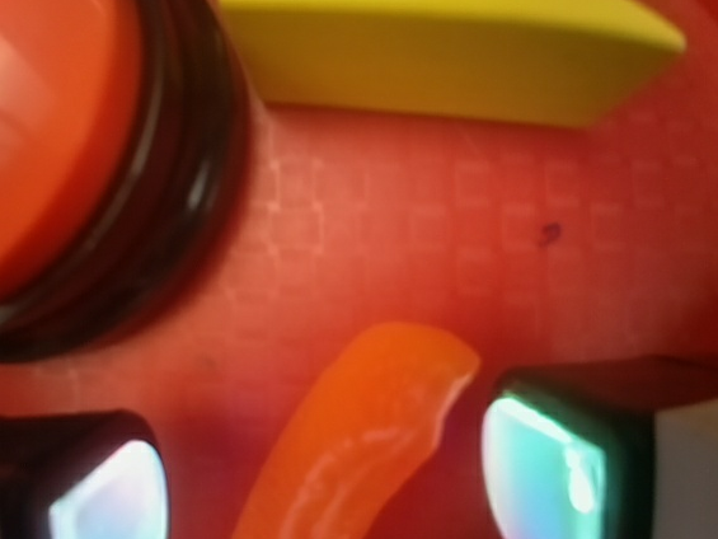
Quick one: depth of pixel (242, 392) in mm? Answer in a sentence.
In this image, the depth of pixel (242, 392) is roughly 76 mm.

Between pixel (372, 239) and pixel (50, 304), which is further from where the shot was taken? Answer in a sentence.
In terms of distance to the camera, between pixel (50, 304) and pixel (372, 239) the larger belongs to pixel (372, 239).

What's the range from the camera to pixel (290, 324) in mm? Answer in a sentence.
Relative to the camera, pixel (290, 324) sits at a depth of 77 mm.

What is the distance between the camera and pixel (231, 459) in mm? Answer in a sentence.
Pixel (231, 459) sits 75 mm from the camera.

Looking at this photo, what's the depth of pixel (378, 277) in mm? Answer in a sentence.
Pixel (378, 277) lies at roughly 78 mm from the camera.

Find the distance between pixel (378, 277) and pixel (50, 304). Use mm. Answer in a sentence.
The Euclidean distance from pixel (378, 277) to pixel (50, 304) measures 54 mm.

